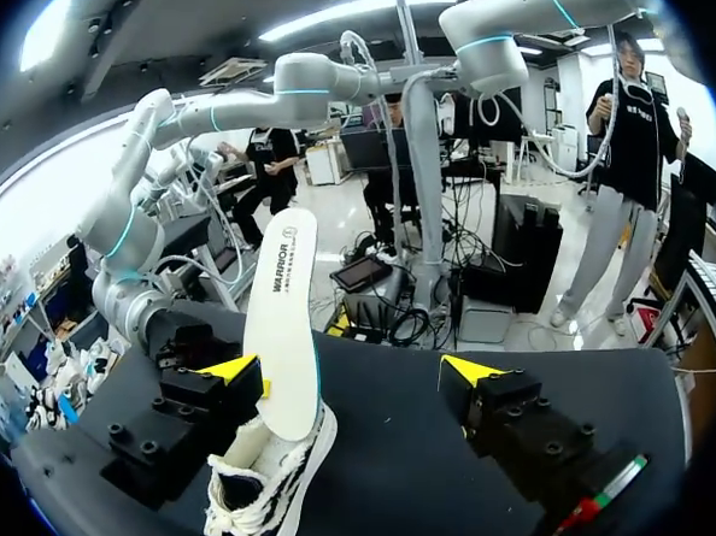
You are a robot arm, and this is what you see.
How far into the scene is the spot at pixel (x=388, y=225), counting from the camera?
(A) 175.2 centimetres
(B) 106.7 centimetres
(A) 175.2 centimetres
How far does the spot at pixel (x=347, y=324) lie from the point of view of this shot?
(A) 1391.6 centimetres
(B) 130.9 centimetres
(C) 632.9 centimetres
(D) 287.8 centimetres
(B) 130.9 centimetres
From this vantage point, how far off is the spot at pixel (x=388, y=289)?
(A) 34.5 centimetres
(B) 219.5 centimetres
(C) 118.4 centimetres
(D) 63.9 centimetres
(C) 118.4 centimetres
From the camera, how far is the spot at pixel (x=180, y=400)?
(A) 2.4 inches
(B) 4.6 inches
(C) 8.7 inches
(A) 2.4 inches
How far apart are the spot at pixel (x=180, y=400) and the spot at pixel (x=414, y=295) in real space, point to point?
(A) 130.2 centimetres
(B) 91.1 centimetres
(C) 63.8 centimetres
(A) 130.2 centimetres
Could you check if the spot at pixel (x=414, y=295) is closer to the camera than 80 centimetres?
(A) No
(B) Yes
(A) No
